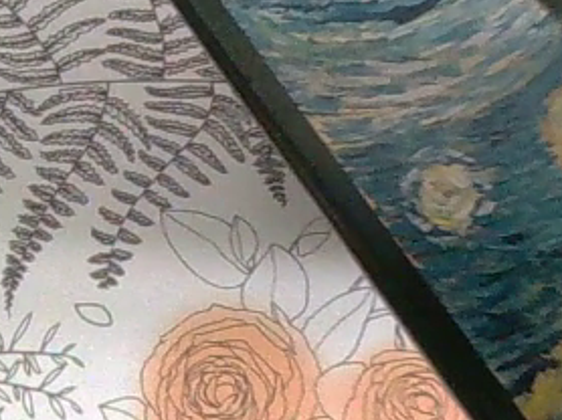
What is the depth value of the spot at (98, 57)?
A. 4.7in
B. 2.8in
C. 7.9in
C
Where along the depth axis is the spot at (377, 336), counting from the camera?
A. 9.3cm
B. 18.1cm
B
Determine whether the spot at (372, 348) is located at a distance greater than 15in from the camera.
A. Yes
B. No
B
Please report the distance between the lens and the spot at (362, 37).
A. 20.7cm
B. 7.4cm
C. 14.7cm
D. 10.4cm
D
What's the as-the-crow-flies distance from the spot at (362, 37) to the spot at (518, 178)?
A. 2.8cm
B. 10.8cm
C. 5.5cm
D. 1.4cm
A
